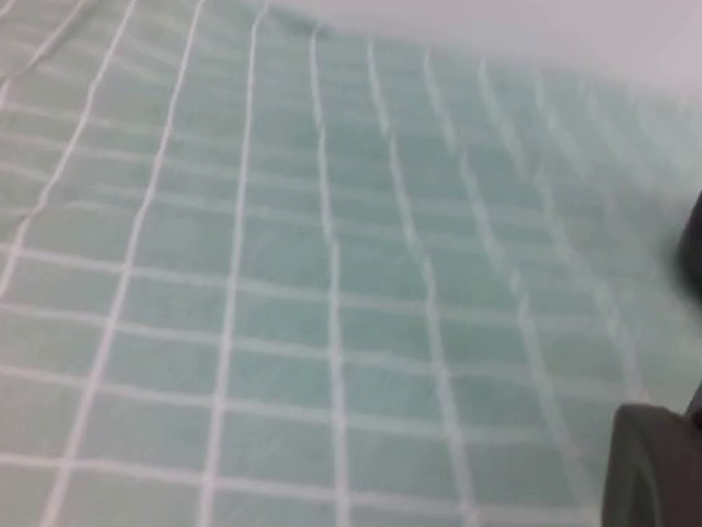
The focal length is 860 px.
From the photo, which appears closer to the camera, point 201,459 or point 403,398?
point 201,459

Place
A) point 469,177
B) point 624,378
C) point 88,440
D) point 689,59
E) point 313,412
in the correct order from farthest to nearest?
1. point 689,59
2. point 469,177
3. point 624,378
4. point 313,412
5. point 88,440

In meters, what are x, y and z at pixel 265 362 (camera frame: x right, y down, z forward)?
(-0.035, 0.041, 0.351)

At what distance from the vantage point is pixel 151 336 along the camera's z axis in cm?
34.8

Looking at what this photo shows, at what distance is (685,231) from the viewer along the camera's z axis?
0.51m

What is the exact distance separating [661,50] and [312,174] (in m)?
0.43

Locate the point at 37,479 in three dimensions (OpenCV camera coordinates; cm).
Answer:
(-10.1, 7.0, 27.8)

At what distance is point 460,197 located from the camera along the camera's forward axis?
51.7 centimetres

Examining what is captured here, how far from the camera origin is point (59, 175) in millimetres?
433

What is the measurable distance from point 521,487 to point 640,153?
38.7 centimetres

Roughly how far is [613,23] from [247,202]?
0.45 metres

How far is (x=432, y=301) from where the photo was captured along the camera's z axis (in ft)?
1.36

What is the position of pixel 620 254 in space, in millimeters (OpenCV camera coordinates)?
(155, -5, 498)

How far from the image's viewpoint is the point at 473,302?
422 millimetres

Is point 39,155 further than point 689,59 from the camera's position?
No

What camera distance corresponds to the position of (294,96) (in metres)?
0.59

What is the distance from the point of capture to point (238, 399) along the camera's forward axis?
1.081 feet

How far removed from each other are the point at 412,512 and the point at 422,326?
11.2 centimetres

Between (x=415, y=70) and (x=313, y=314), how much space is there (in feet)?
1.19

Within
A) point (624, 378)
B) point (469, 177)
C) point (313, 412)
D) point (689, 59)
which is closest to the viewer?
point (313, 412)

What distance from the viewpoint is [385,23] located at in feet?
2.48

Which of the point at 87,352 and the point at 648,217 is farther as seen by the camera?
the point at 648,217

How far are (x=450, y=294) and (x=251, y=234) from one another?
0.341ft
